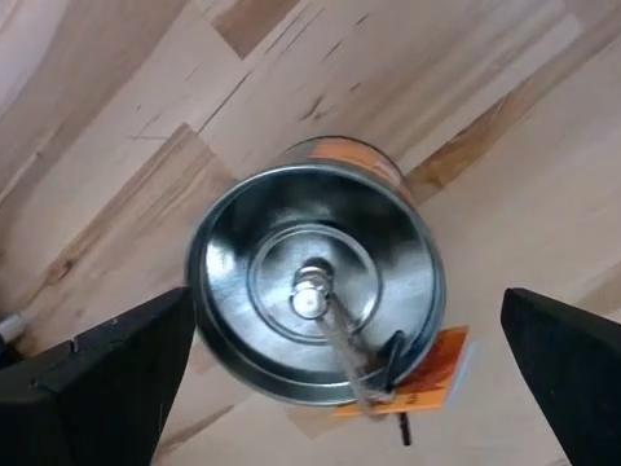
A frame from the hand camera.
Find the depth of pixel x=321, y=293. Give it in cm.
11.6 cm

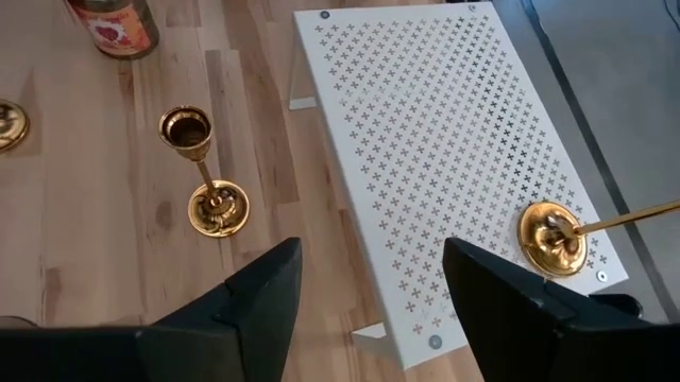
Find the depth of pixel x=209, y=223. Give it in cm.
38.6 cm

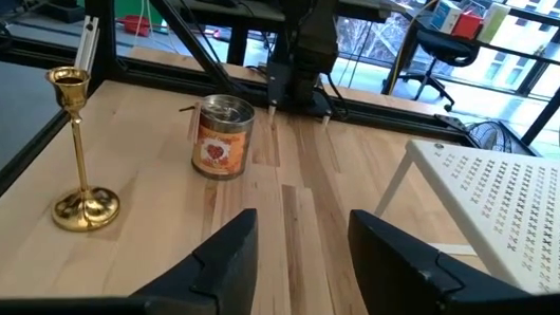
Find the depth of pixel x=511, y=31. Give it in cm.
240.2 cm

